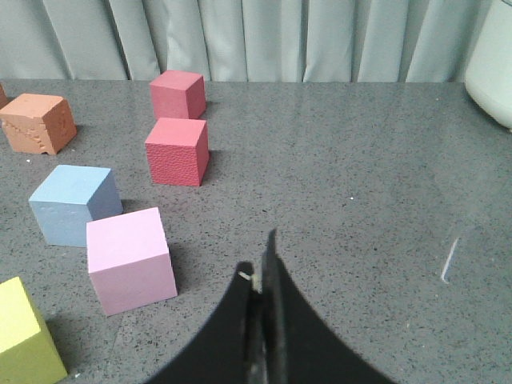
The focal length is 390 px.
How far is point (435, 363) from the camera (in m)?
0.313
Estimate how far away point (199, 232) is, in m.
0.426
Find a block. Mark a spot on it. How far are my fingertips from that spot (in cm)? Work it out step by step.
Where the fingertips would meet: pixel (263, 290), depth: about 11.7 cm
Block: pixel (75, 196), depth: about 38.0 cm
Ahead = object depth - fingertip depth = 38.0 - 11.7 = 26.3 cm
Right of the fingertips: about -17.4 cm
Down from the fingertips: about -1.9 cm
Straight-line distance = sqrt(ahead^2 + right^2 + down^2) = sqrt(26.3^2 + (-17.4)^2 + (-1.9)^2) = 31.6 cm
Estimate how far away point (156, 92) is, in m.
0.585
